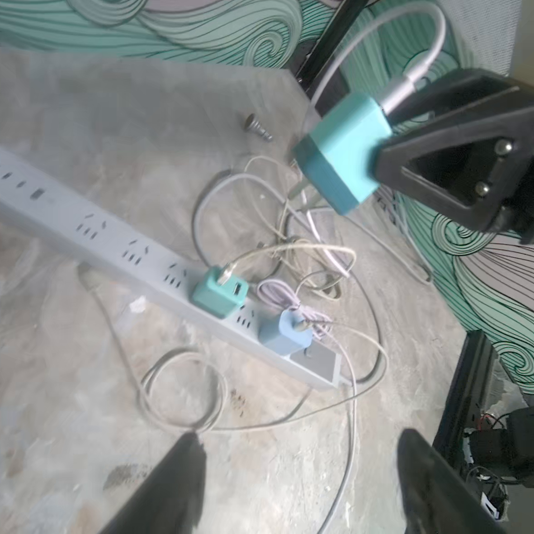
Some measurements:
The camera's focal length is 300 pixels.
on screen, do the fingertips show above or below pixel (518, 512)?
Above.
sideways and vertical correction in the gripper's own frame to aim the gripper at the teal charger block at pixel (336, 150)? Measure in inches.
0.7 inches to the right, then 2.7 inches up.
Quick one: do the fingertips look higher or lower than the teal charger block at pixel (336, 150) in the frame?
Lower.
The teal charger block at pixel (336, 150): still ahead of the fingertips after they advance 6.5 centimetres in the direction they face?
Yes.
